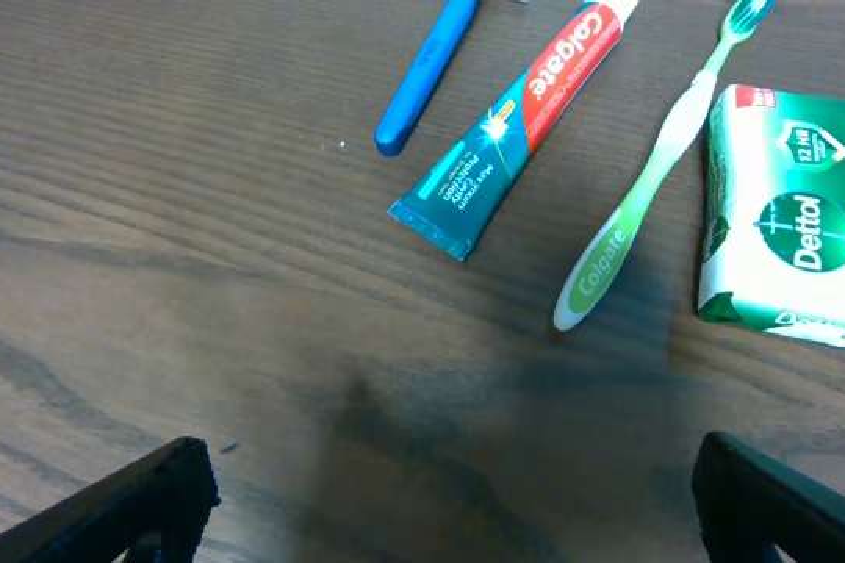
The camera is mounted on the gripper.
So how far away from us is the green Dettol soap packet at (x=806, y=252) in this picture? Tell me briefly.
15 cm, roughly.
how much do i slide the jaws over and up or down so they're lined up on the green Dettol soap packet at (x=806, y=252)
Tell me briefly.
11 cm right and 1 cm up.
